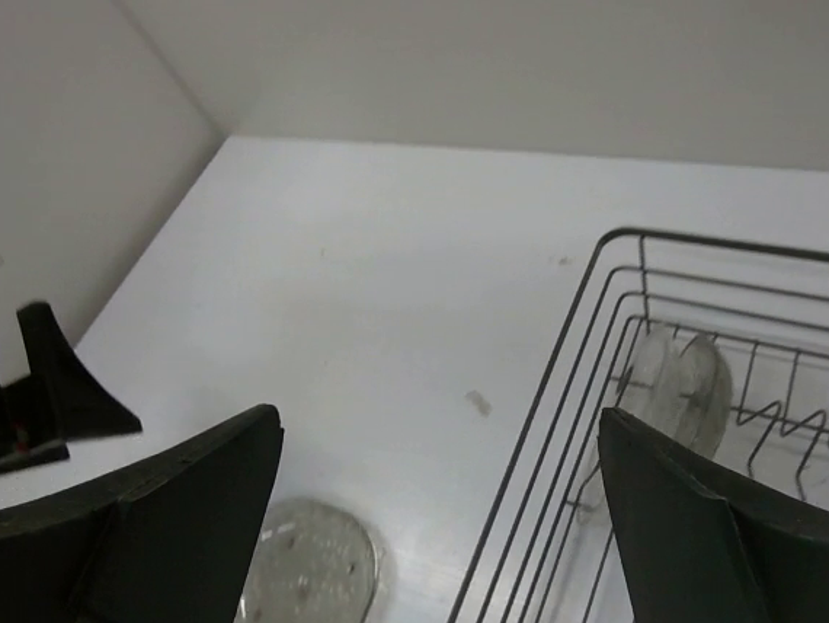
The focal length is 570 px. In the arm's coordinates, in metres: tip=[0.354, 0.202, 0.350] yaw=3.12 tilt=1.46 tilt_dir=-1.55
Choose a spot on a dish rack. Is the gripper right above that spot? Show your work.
Dish rack: at (810, 328)
Spot straight below the gripper: (589, 611)
Gap right in the image ≈ 0.202 m
Gap up in the image ≈ 0.202 m
Image right, in the arm's axes = (cos(yaw), sin(yaw)) = (cos(3.12), sin(3.12)) = (-1.000, 0.022)
Image up, in the arm's axes = (-sin(yaw), cos(yaw)) = (-0.022, -1.000)
Move = gap right · image right + gap up · image up = 0.202 · (-1.000, 0.022) + 0.202 · (-0.022, -1.000) = (-0.206, -0.198) m
New position = tip + move = (0.354, 0.202) + (-0.206, -0.198) = (0.148, 0.004) m
Distance to move = √((-0.206)² + (-0.198)²) = 0.286 m
Lined up (within 0.02 m)? 0.286 ≥ 0.02, so no
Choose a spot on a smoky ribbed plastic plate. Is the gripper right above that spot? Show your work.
Smoky ribbed plastic plate: at (311, 581)
Spot straight below the gripper: (589, 611)
Gap right in the image ≈ -0.226 m
Gap up in the image ≈ 0.030 m
Image right, in the arm's axes = (cos(yaw), sin(yaw)) = (cos(3.12), sin(3.12)) = (-1.000, 0.022)
Image up, in the arm's axes = (-sin(yaw), cos(yaw)) = (-0.022, -1.000)
Move = gap right · image right + gap up · image up = -0.226 · (-1.000, 0.022) + 0.030 · (-0.022, -1.000) = (0.225, -0.035) m
New position = tip + move = (0.354, 0.202) + (0.225, -0.035) = (0.579, 0.167) m
Distance to move = √(0.225² + (-0.035)²) = 0.228 m
Lined up (within 0.02 m)? 0.228 ≥ 0.02, so no
